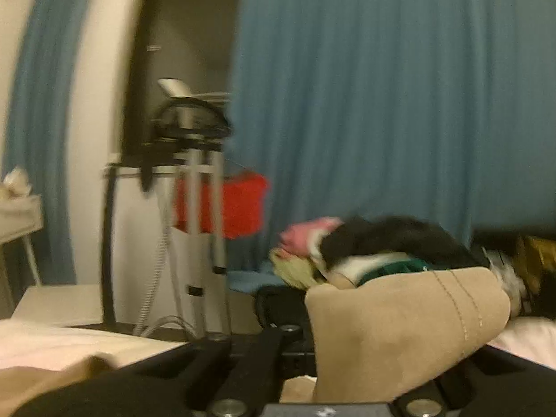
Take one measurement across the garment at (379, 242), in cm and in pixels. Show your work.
Actual size ≈ 45.4 cm
Edges: (320, 242), (458, 242)
Size in the image = 458 − 320 = 138 px
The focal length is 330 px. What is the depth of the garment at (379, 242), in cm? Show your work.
Distance = focal length × actual size ÷ size in the image = 330 × 45.4 ÷ 138 = 108.6 cm
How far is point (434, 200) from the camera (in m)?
1.452
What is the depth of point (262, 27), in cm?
118.7
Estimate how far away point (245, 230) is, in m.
1.032
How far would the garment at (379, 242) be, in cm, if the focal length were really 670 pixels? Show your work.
Distance = focal length × actual size ÷ size in the image = 670 × 45.4 ÷ 138 = 220.4 cm
